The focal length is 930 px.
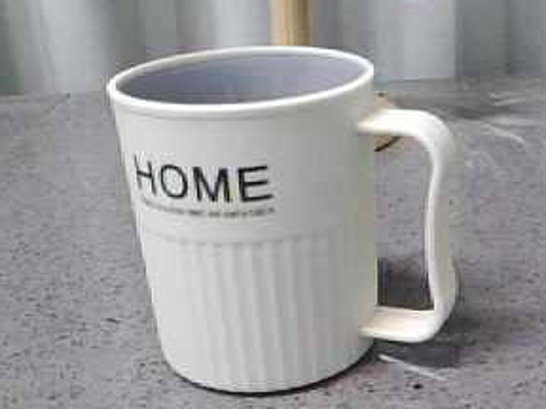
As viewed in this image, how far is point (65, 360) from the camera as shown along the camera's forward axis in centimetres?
33.1

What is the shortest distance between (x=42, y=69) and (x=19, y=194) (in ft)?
0.727

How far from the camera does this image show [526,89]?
2.060 feet

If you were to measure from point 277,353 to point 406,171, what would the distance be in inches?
8.52

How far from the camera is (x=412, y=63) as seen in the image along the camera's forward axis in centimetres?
67.3

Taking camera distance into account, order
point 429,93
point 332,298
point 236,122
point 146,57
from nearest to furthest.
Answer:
point 236,122
point 332,298
point 429,93
point 146,57

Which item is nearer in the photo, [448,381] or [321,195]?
[321,195]

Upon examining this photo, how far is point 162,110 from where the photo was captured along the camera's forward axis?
25.8 centimetres

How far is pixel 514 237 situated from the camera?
0.394m

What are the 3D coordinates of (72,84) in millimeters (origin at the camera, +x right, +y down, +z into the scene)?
(-143, -86, 713)

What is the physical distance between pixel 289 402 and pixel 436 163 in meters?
0.088

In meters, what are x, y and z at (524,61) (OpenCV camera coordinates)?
(0.183, -0.105, 0.671)

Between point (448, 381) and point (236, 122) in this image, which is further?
point (448, 381)

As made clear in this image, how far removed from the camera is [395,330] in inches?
11.67

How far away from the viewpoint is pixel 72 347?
0.339 m

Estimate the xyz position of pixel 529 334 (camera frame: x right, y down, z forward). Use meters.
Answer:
(0.089, 0.045, 0.314)

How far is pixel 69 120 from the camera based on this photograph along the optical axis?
2.091 ft

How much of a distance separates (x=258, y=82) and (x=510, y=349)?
12.6 centimetres

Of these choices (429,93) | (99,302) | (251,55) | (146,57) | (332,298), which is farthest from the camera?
(146,57)

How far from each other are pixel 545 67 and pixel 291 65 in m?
0.406

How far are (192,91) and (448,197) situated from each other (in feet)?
0.318

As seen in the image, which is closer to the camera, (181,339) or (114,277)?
(181,339)

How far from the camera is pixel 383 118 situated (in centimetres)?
27.1
